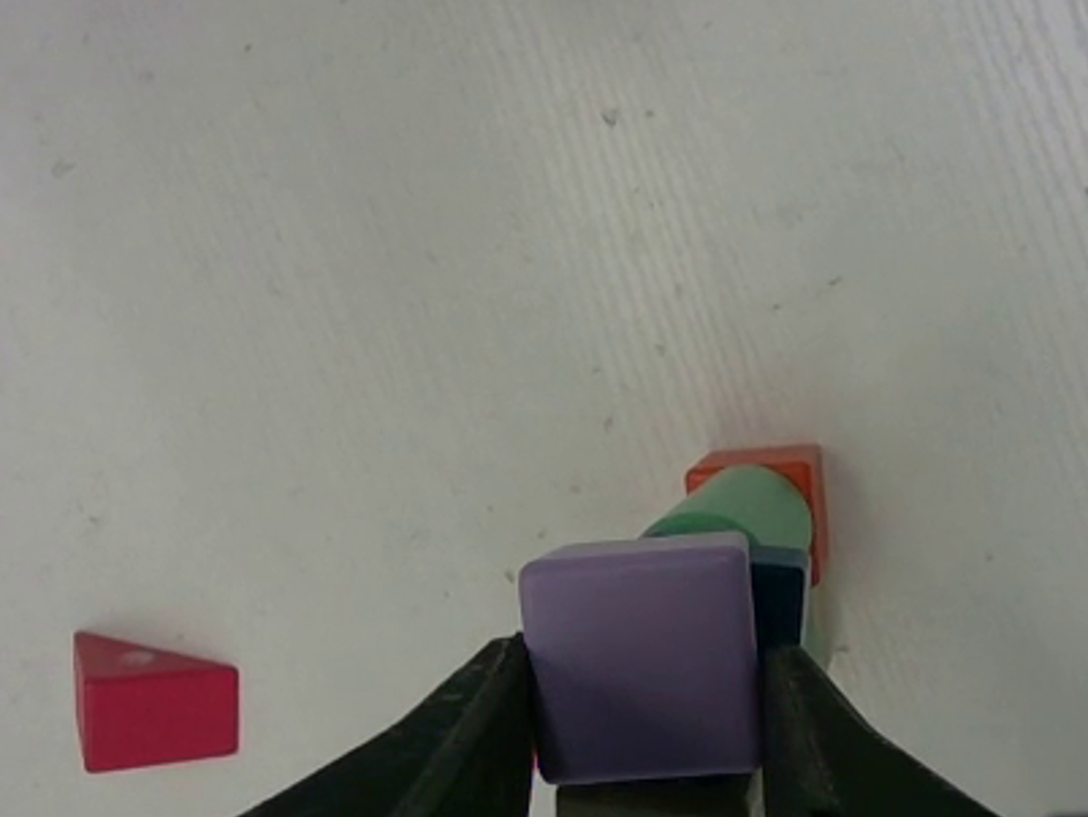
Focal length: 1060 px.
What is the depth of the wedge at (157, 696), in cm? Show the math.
True size: about 3.5 cm
Endpoints: (157, 650), (157, 766)
Apparent size = 766 - 650 = 116 px
Distance from the camera = focal length * true size / apparent size = 1060 * 3.5 / 116 = 32.0 cm
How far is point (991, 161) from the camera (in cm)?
24.4
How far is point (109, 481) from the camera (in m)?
0.313
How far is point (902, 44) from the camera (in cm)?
24.2
